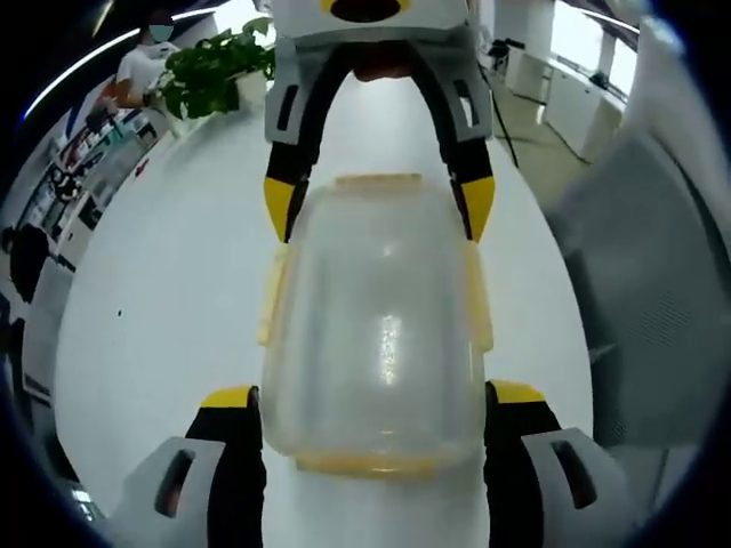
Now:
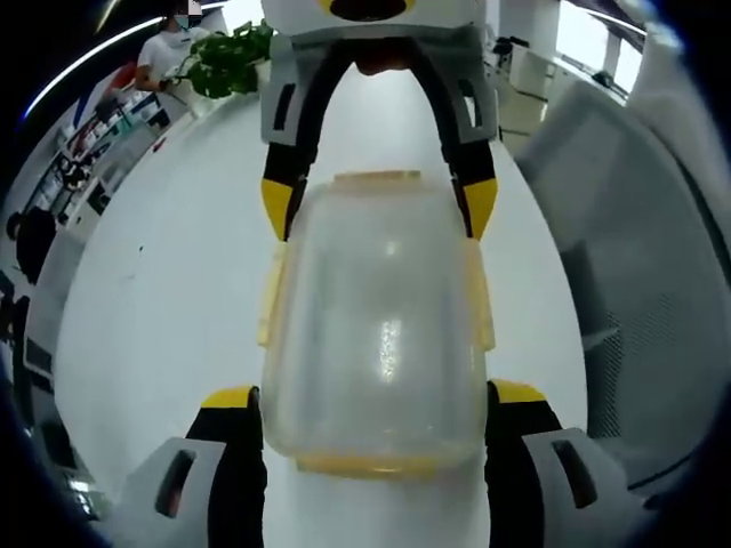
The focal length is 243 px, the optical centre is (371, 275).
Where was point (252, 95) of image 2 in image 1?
[234, 114]
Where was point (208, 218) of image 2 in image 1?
[183, 290]
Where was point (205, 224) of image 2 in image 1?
[180, 298]
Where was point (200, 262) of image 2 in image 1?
[180, 350]
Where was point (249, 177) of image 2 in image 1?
[224, 236]
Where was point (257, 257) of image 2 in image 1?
[241, 360]
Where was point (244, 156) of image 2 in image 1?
[220, 202]
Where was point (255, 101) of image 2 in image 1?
[237, 119]
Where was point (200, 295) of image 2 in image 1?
[187, 393]
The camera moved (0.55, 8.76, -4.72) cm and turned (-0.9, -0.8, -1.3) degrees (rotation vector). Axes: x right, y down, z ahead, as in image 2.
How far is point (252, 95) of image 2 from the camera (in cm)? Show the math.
Same point in image 1: (234, 114)
Lens distortion: too large to triangulate
Depth by eye ≈ 55.6 cm
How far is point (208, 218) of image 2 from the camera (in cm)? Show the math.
Same point in image 1: (183, 290)
Lens distortion: too large to triangulate
Depth by eye ≈ 27.4 cm
